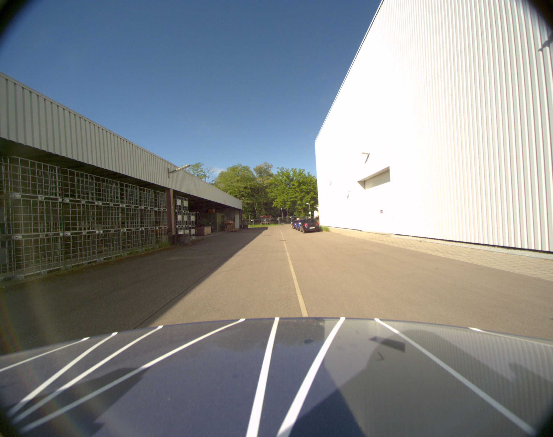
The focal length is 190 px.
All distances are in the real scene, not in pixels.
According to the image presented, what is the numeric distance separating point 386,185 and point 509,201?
319 inches

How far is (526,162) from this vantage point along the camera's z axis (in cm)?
549

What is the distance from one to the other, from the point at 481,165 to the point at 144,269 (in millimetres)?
12438

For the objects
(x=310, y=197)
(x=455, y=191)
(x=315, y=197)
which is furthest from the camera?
(x=315, y=197)

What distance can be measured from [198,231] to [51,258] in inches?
589

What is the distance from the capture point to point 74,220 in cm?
765

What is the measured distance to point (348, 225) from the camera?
19931 mm

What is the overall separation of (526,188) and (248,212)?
4743cm

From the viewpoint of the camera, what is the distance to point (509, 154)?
5.86 m

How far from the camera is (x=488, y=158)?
6.47 meters

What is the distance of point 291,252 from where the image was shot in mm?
10169

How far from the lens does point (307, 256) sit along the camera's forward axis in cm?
862

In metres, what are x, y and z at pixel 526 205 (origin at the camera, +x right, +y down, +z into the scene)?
(7.12, -0.42, 5.55)

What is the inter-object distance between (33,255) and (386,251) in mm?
12847

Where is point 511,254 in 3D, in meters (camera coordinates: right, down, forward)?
(7.30, 1.04, 6.06)

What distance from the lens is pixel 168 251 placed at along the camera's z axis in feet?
37.3

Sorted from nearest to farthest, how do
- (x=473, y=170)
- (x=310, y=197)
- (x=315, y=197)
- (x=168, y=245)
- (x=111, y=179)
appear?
(x=473, y=170), (x=168, y=245), (x=111, y=179), (x=310, y=197), (x=315, y=197)

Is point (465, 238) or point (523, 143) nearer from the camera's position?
point (523, 143)

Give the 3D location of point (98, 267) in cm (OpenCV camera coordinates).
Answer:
(-697, 182, 754)

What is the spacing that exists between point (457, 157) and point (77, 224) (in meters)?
15.1

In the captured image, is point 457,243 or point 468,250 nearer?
point 468,250

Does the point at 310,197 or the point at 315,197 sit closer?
the point at 310,197

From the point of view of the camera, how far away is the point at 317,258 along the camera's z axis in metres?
7.90
